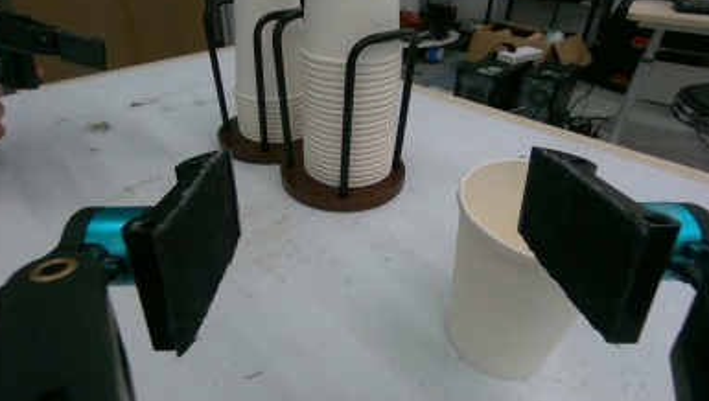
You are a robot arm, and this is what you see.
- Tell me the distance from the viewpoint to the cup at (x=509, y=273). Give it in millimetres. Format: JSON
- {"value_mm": 156}
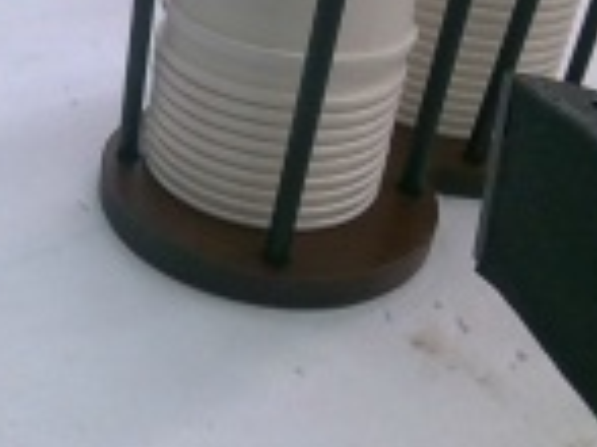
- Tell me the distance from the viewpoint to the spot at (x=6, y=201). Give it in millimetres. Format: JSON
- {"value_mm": 273}
